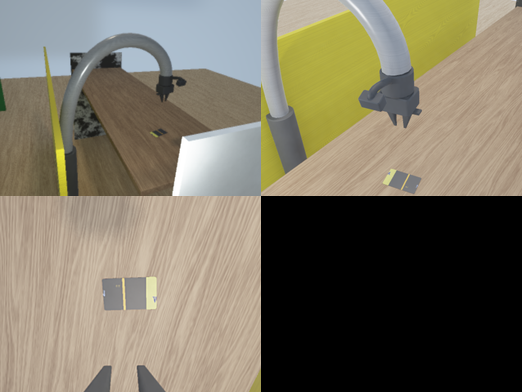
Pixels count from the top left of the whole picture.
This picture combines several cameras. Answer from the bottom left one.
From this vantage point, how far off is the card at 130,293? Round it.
around 31 centimetres
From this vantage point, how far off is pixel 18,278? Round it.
around 31 centimetres
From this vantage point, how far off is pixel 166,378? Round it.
around 37 centimetres
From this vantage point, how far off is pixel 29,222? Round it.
around 28 centimetres
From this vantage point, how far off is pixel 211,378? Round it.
around 37 centimetres
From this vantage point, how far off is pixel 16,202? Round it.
around 27 centimetres
